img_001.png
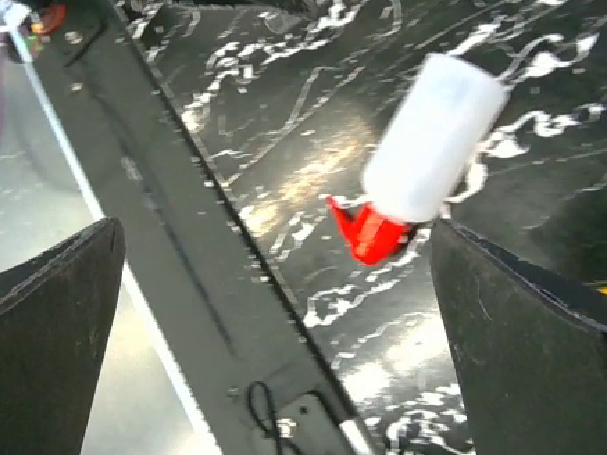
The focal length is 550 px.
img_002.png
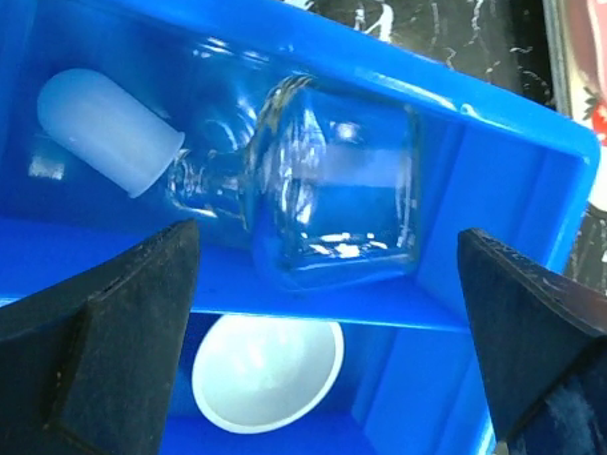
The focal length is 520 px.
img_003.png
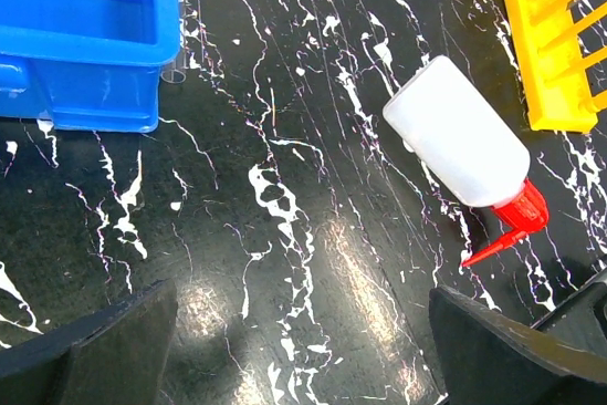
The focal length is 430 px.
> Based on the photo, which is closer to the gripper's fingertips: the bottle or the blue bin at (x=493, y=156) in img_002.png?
The bottle.
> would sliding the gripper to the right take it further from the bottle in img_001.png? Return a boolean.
False
